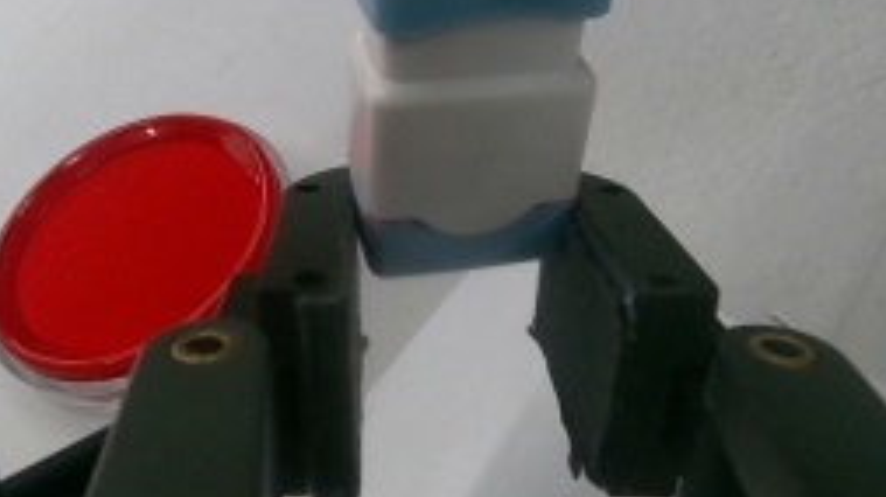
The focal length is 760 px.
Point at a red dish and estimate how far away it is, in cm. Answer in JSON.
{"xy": [131, 260], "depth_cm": 17.7}
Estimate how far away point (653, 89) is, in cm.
18.2
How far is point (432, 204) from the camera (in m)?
0.101
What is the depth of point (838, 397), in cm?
7.1
